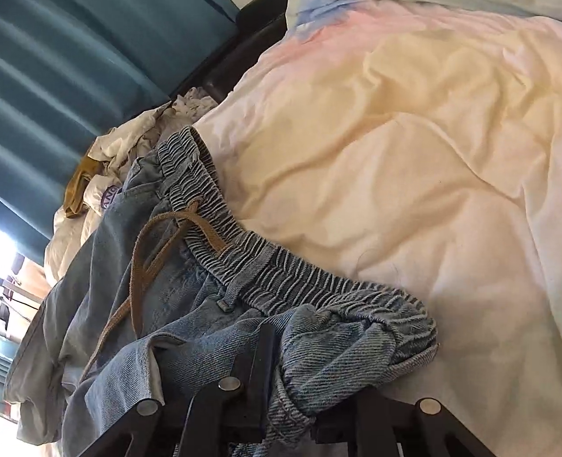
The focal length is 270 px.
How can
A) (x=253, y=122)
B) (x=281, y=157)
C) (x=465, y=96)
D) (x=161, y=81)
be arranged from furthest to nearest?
(x=161, y=81)
(x=253, y=122)
(x=281, y=157)
(x=465, y=96)

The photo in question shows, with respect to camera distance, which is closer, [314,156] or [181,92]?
[314,156]

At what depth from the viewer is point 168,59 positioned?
1.111 meters

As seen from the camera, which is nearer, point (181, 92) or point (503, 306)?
point (503, 306)

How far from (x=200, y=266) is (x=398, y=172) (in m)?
0.156

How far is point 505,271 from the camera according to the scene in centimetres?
10.5

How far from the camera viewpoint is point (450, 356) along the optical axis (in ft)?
0.337

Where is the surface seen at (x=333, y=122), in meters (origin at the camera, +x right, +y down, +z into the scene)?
(0.044, -0.091, 0.216)

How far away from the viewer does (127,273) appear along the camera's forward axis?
23.4 centimetres

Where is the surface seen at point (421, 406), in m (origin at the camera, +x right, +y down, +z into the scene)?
(0.042, 0.051, 0.059)

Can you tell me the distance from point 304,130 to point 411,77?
11.1 centimetres

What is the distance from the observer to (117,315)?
22.1 centimetres

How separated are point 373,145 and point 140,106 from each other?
4.418 ft

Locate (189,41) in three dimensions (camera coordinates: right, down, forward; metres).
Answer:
(-0.485, -1.024, 1.140)

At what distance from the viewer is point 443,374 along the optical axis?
0.100 meters

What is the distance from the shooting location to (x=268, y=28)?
2.236ft

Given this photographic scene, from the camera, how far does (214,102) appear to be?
3.201 ft

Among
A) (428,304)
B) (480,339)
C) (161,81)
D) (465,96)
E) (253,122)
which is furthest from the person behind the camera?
(161,81)

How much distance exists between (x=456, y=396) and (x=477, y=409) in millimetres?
14

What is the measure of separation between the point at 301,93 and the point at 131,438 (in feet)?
0.952

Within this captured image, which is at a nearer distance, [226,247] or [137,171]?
[226,247]

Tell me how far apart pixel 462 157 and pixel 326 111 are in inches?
4.95

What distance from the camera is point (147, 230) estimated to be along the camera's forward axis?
226 mm
